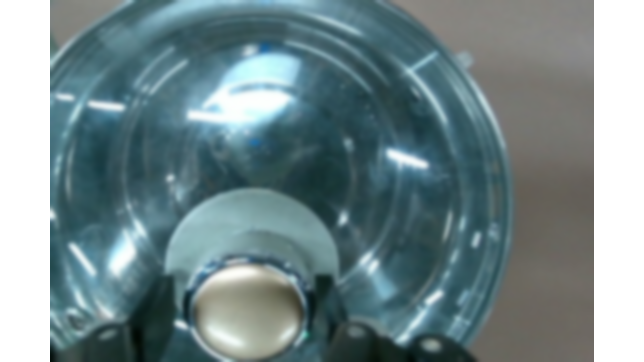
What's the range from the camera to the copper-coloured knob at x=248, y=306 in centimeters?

approx. 13.8 cm

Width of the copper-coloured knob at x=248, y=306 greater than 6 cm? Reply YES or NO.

NO

